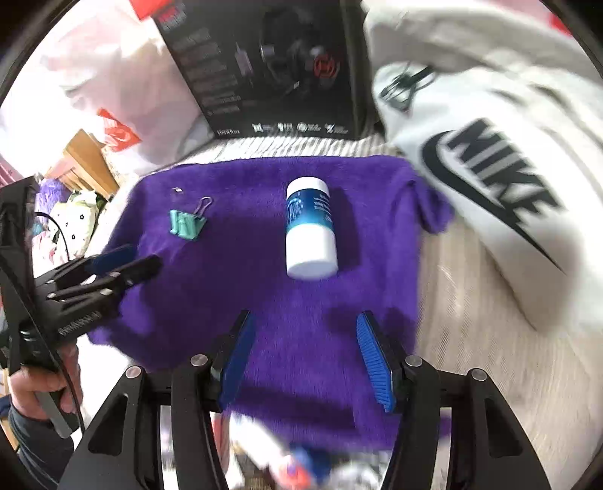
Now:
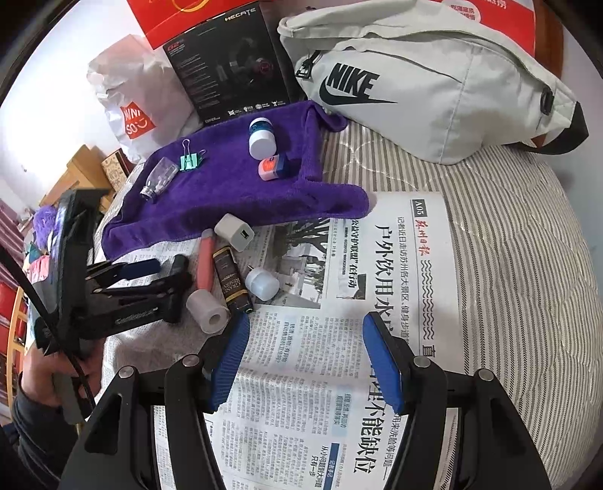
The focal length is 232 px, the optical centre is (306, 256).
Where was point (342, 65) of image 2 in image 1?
[490, 131]
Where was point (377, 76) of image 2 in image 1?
[557, 207]
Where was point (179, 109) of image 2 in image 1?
[179, 111]
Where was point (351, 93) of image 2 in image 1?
[491, 193]
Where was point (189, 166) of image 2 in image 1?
[183, 232]
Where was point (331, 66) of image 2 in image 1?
[463, 118]
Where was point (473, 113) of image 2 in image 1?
out of view
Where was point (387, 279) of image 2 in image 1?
out of view
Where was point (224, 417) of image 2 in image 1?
out of view
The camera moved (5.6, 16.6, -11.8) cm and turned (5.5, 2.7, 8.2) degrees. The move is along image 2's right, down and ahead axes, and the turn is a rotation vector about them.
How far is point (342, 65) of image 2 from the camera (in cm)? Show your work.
Match in image 1: (490, 131)
Lens distortion: too large to triangulate
Depth by eye ≈ 22.9 cm
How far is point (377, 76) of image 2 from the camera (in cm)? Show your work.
Match in image 1: (557, 207)
Lens distortion: too large to triangulate
Depth by eye ≈ 20.0 cm
